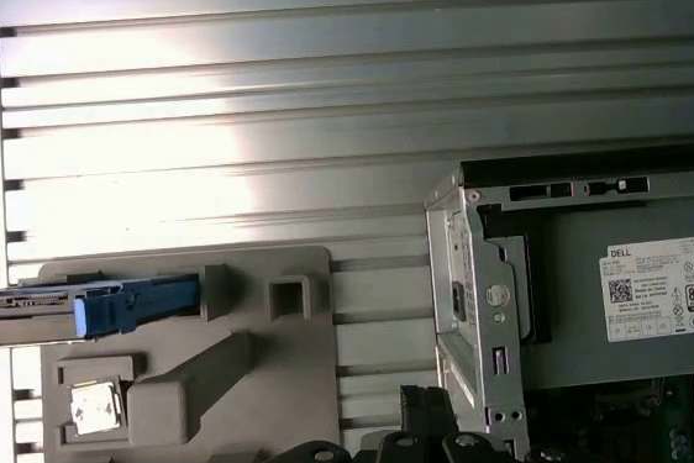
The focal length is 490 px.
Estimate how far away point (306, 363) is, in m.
0.366
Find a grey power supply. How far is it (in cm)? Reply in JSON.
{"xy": [664, 291], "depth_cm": 21.8}
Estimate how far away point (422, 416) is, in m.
0.136
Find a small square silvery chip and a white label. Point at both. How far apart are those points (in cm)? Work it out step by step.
Small square silvery chip: at (96, 405), depth ≈ 34.7 cm
White label: at (685, 280), depth ≈ 21.8 cm
Gap in the image plane ≈ 36.0 cm
Depth gap = 34.7 − 21.8 = 12.9 cm
Distance = √(gap in the image plane² + depth gap²) = √(36.0² + 12.9²) = 38.2 cm
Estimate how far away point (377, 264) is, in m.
0.374
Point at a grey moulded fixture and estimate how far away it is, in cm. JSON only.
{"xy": [183, 375], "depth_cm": 23.6}
